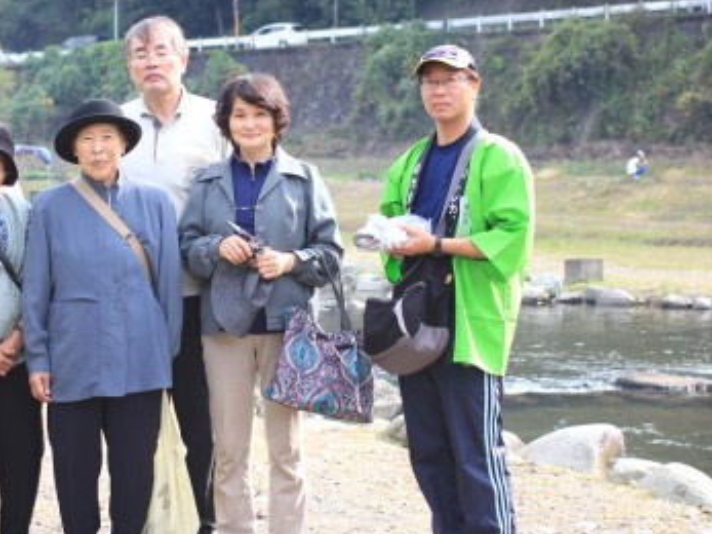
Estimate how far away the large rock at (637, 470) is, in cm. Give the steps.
Edges: (608, 477), (661, 463)
Physical span ~ 27.8 cm
Span in the image = sqrt((661 - 608)**2 + (477 - 463)**2) = 55 px
Focal length ~ 1660 px
Distance from the camera = focal length * physical span / span in the image = 1660 * 27.8 / 55 = 839.1 cm
